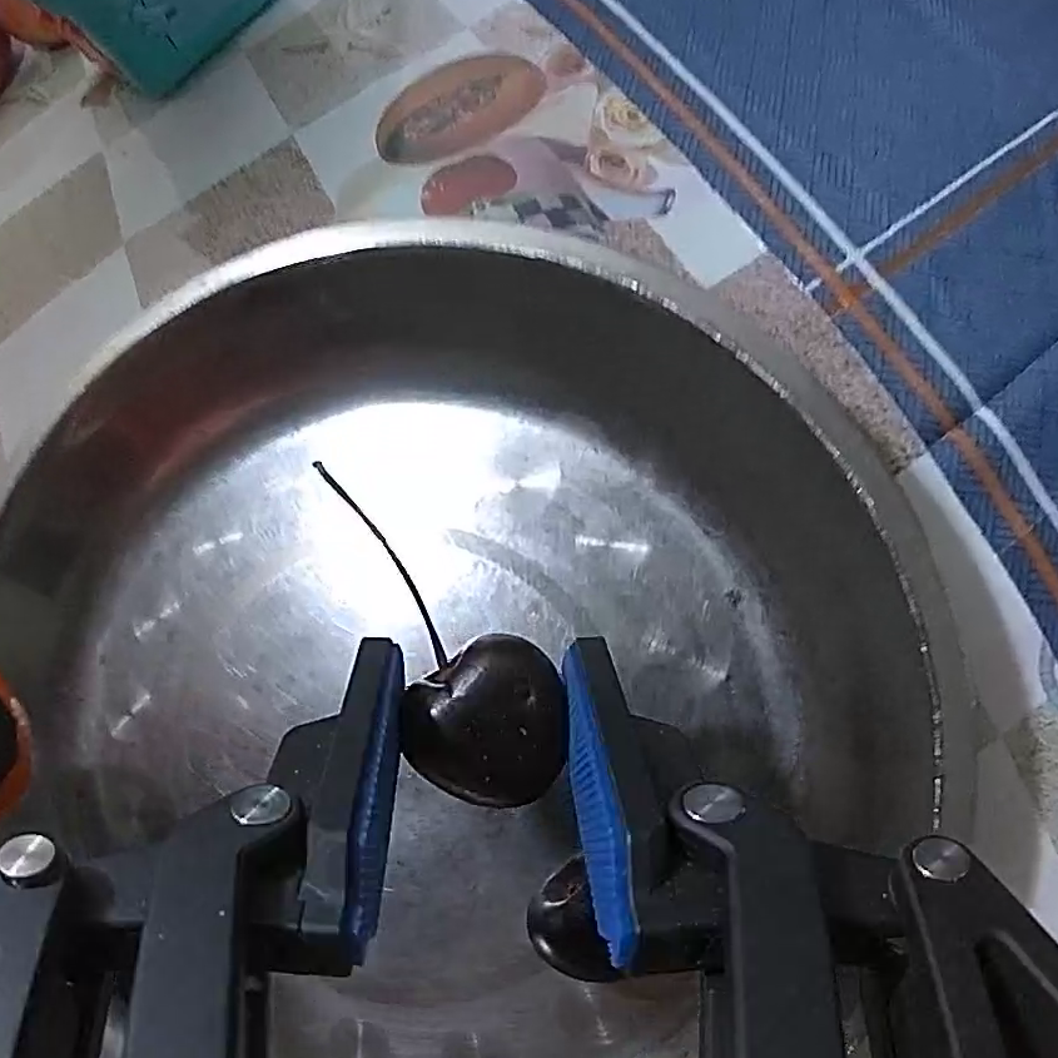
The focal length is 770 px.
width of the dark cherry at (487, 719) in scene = 2.6 cm.
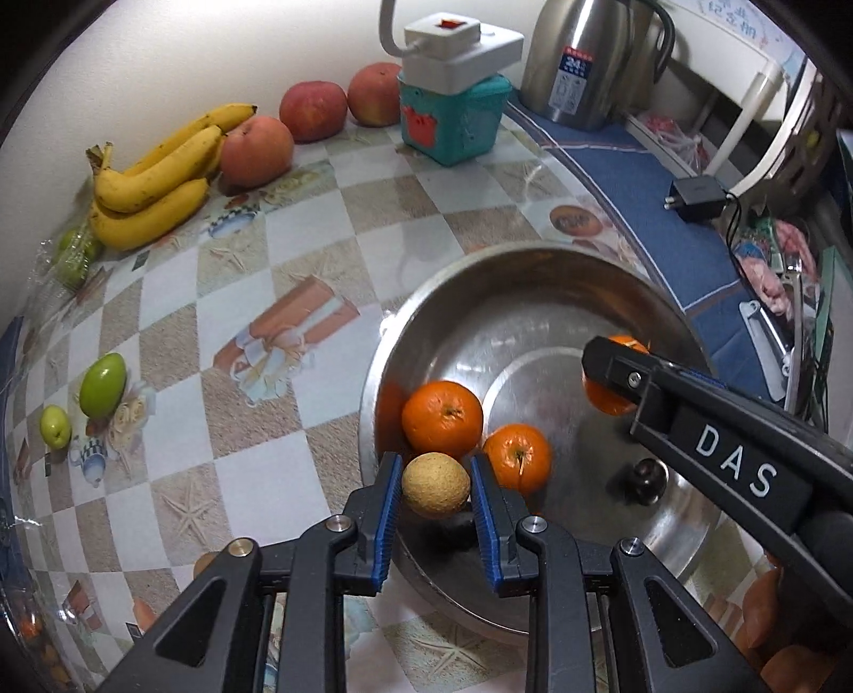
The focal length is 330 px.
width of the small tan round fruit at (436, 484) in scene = 2.4 cm.
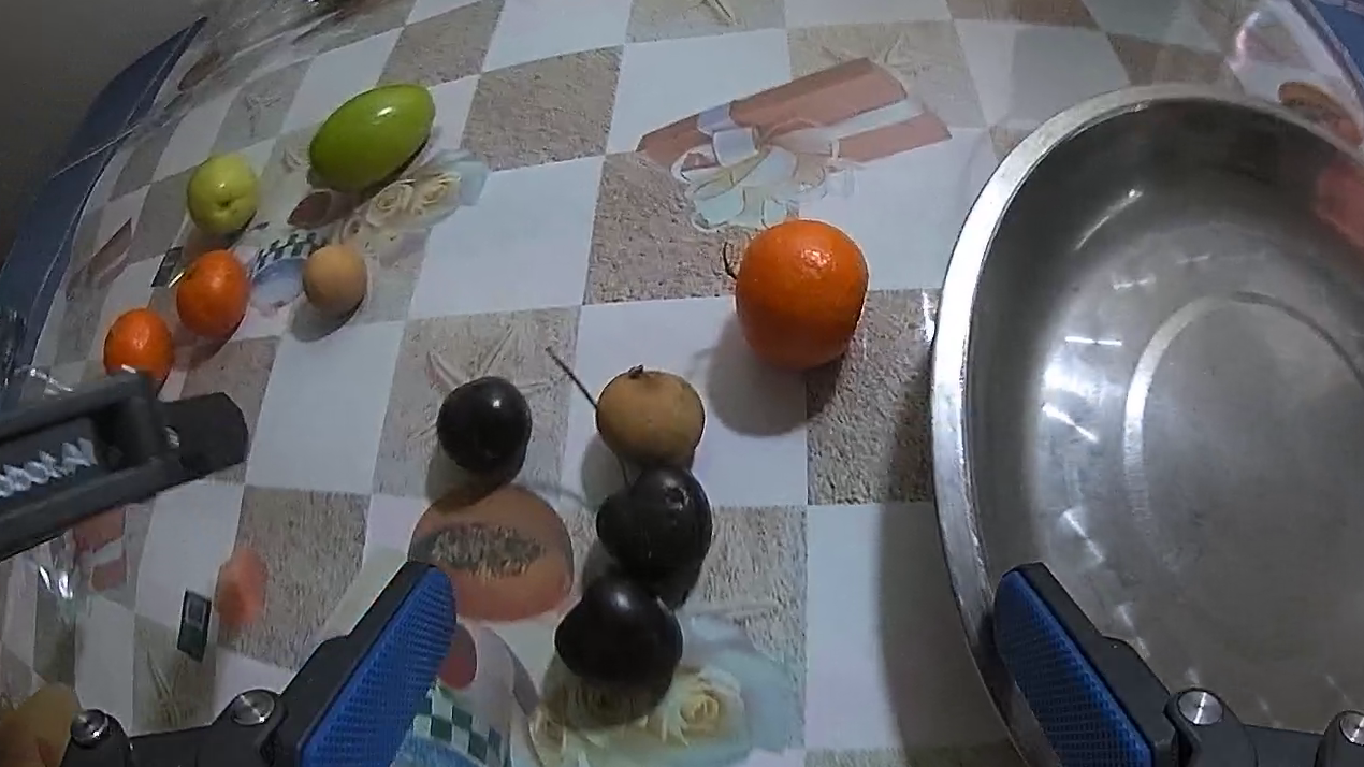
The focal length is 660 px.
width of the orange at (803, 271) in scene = 3.0 cm.
